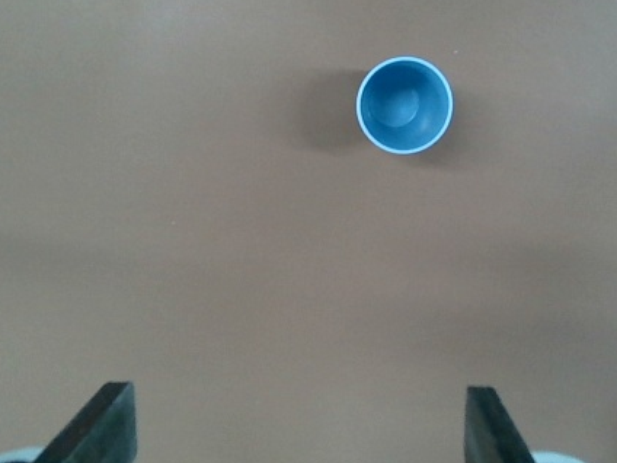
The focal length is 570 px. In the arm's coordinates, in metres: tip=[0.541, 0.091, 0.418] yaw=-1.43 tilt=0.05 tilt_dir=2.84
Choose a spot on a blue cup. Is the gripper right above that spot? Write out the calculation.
Blue cup: pixel (405, 96)
Where the gripper would land: (336, 187)
Gap right in the picture: about 0.071 m
Gap up in the picture: about 0.092 m
Picture right, in the arm's axes = (cos(yaw), sin(yaw)) = (cos(-1.43), sin(-1.43)) = (0.140, -0.990)
Picture up, in the arm's axes = (-sin(yaw), cos(yaw)) = (0.990, 0.140)
Move = gap right * picture right + gap up * picture up = 0.071 * (0.140, -0.990) + 0.092 * (0.990, 0.140) = (0.101, -0.057) m
Target = tip + move = (0.541, 0.091) + (0.101, -0.057) = (0.642, 0.034) m
Length of the move = sqrt(0.101^2 + (-0.057)^2) = 0.116 m
Lined up (within 0.02 m)? 0.116 >= 0.02, so no
